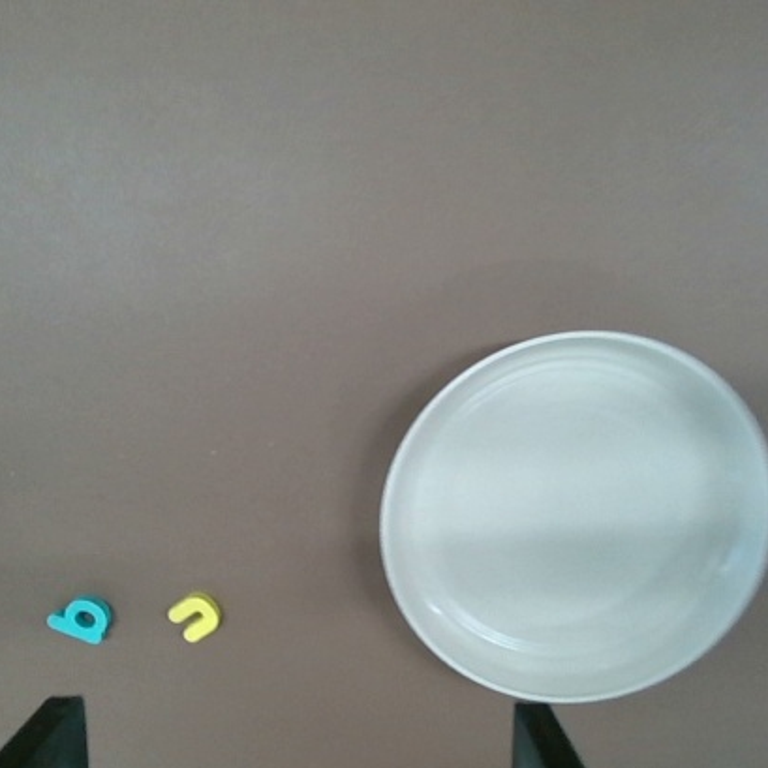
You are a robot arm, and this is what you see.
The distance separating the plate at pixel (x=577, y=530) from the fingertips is 26cm.
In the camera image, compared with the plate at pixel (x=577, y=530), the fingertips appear lower.
